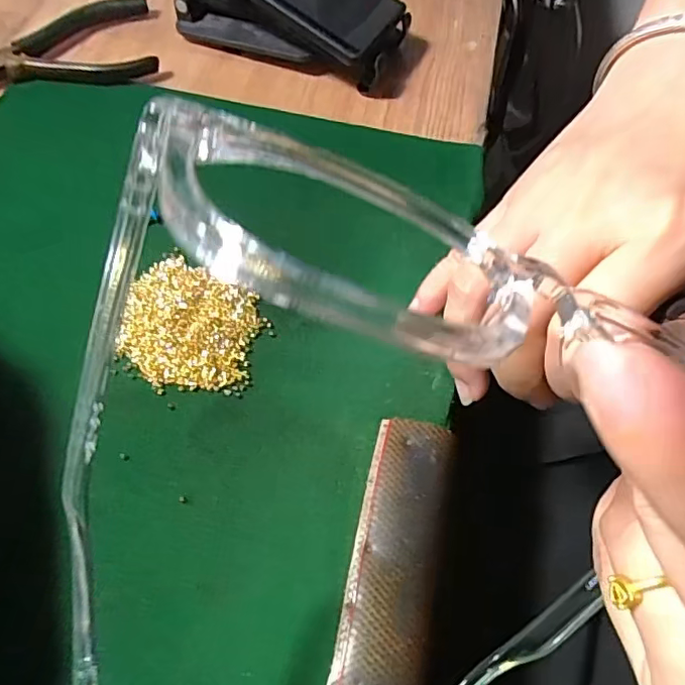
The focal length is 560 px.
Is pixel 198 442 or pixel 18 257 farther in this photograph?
pixel 18 257

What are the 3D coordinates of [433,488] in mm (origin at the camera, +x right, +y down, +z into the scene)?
(40, 65, 246)

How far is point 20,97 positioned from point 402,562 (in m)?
0.362

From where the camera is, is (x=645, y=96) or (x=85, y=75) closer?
(x=645, y=96)

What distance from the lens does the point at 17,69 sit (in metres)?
0.374

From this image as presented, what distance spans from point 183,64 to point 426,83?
0.167 meters

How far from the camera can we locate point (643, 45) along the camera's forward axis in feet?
0.595

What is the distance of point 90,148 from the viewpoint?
1.136ft

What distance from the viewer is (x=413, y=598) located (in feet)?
0.730

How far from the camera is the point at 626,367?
7.9 centimetres

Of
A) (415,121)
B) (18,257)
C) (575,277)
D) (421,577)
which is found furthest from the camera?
(415,121)

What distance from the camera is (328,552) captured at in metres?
0.235

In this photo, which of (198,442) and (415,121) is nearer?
(198,442)

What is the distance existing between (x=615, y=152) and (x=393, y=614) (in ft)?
0.594

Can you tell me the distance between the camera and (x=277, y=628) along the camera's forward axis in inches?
8.71

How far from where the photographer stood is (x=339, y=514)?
243mm

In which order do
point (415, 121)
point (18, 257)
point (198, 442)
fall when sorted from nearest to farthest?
1. point (198, 442)
2. point (18, 257)
3. point (415, 121)

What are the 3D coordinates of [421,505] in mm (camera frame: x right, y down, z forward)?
(34, 72, 241)

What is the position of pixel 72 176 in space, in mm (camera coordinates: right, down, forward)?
(-160, -97, 340)

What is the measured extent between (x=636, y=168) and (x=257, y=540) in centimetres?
19.4

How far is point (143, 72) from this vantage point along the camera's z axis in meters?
0.385

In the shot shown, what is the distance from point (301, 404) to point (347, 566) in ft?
0.252

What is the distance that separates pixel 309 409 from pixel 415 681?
0.122 metres
